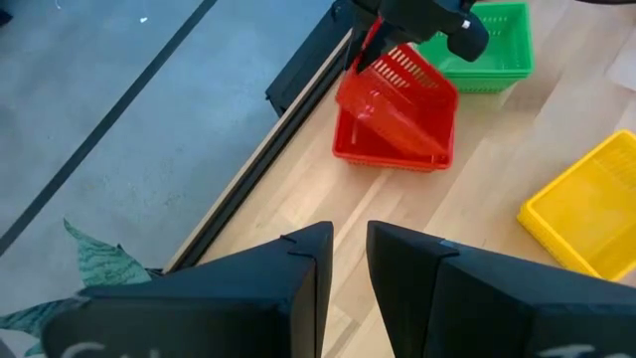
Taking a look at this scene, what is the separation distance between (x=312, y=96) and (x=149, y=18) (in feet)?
5.931

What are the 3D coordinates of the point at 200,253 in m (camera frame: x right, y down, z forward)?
(-0.177, 0.104, 0.471)

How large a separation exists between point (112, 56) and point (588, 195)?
83.59 inches

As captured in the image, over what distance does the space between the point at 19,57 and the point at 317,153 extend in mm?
2276

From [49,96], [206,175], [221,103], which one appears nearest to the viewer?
[206,175]

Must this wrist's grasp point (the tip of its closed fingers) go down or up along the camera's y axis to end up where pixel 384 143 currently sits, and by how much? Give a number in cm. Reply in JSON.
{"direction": "up", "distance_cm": 7.5}

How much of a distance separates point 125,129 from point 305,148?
146.0cm

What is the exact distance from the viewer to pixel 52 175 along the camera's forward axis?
61.03 inches

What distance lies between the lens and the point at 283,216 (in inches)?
18.92

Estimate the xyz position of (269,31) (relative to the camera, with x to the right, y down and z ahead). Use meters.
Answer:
(-0.273, -0.807, 1.718)

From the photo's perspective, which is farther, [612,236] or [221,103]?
[221,103]

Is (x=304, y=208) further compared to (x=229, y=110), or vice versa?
(x=229, y=110)

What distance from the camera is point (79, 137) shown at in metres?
1.600

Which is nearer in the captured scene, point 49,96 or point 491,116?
point 491,116

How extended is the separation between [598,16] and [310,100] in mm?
480

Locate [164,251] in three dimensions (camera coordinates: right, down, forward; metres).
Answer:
(-0.669, 0.295, 1.370)

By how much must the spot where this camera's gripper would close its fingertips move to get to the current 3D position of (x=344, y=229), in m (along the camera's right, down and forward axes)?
(0.024, 0.049, 0.353)

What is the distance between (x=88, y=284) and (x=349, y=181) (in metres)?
0.333

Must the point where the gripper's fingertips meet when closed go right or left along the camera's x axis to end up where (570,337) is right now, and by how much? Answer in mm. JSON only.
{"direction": "right", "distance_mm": 19}

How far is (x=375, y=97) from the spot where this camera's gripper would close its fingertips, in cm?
29.3

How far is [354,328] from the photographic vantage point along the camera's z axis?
42.1 cm

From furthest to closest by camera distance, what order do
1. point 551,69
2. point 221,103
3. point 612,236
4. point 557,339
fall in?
point 221,103, point 551,69, point 612,236, point 557,339

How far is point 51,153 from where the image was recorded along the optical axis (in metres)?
1.596

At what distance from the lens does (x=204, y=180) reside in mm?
1455

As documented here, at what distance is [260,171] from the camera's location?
497mm

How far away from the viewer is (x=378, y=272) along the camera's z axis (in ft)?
0.305

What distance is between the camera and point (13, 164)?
1.606m
